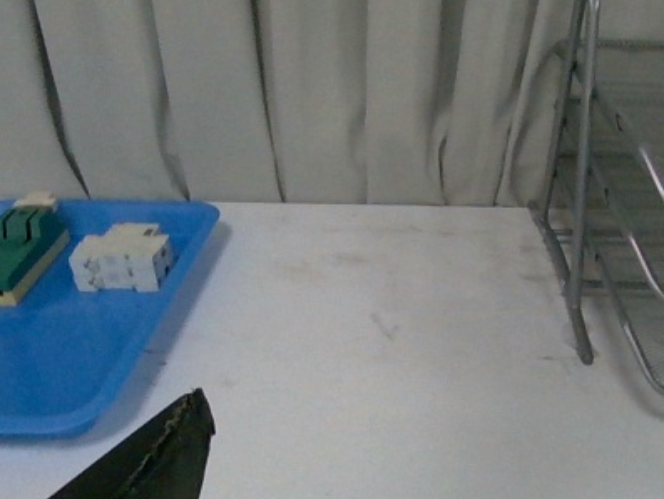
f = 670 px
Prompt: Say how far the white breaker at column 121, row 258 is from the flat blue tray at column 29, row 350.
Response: Roughly 10.4 cm.

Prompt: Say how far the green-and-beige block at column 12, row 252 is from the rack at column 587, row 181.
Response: Roughly 50.8 cm.

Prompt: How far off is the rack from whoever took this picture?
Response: Roughly 53.1 cm.

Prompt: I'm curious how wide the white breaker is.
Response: Roughly 8.5 cm.

